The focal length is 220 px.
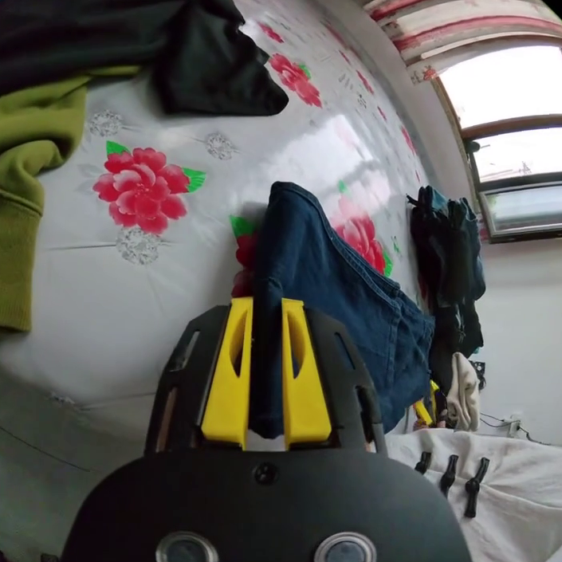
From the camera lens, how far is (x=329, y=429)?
5.9 cm

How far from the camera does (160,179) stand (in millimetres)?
156

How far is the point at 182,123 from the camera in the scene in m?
0.174

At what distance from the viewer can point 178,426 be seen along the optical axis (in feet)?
0.182

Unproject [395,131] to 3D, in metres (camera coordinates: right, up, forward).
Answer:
(0.548, 0.719, 0.862)

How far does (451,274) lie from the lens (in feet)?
2.130

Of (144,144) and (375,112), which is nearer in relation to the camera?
(144,144)

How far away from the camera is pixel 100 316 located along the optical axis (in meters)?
0.116

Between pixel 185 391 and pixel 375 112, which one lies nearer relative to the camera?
pixel 185 391

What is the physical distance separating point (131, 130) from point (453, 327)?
1078 millimetres

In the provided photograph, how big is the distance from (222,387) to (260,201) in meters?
0.195

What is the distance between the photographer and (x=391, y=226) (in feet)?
1.642

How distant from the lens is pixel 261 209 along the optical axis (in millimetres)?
224

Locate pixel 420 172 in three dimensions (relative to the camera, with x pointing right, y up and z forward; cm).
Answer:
(83.4, 65.8, 111.7)

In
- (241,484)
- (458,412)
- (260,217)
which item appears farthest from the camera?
(458,412)

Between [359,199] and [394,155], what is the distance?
52.6 centimetres

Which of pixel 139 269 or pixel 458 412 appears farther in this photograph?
pixel 458 412

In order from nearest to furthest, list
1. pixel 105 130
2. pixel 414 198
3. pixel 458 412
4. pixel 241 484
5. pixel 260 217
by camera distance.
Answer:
pixel 241 484 < pixel 105 130 < pixel 260 217 < pixel 458 412 < pixel 414 198

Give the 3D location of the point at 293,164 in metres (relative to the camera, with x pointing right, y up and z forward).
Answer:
(0.018, 0.152, 0.273)

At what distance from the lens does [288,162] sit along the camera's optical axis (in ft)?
0.871

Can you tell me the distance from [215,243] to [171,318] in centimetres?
7.2

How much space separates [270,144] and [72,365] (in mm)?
294

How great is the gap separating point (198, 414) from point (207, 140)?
0.748ft
